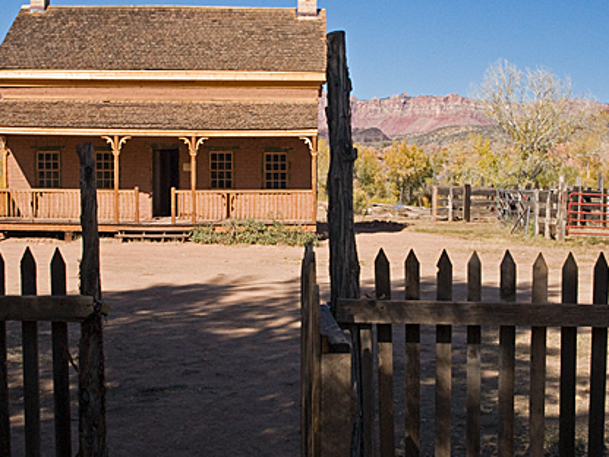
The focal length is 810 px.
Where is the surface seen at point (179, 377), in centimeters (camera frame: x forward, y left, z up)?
(711, 111, -131)

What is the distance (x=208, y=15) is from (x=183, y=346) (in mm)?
22090

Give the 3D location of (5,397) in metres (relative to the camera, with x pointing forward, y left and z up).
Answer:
(3.70, 1.37, -0.77)

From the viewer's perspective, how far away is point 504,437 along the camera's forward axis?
11.7 ft

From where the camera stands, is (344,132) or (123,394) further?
(123,394)

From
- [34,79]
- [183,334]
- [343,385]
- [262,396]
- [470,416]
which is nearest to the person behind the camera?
[343,385]

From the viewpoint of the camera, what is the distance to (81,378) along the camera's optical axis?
3.55 meters

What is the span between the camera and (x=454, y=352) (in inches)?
321

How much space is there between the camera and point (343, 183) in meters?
3.45

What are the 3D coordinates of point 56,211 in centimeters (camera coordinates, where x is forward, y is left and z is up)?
(2361, 721, 48)

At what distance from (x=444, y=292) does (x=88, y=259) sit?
154 cm

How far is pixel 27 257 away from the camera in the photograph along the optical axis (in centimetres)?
376

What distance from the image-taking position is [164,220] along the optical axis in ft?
79.1

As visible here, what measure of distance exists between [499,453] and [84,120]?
877 inches

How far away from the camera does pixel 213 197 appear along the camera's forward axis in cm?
2386

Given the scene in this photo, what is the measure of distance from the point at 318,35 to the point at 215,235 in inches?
336

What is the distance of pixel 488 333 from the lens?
9.03m

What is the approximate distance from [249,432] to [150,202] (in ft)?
68.6

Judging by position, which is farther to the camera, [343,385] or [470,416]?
[470,416]

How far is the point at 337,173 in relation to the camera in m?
3.46

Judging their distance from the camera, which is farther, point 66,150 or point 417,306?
point 66,150

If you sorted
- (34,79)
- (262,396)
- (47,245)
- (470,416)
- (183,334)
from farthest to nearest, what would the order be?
(34,79) → (47,245) → (183,334) → (262,396) → (470,416)

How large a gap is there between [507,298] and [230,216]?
20467 millimetres
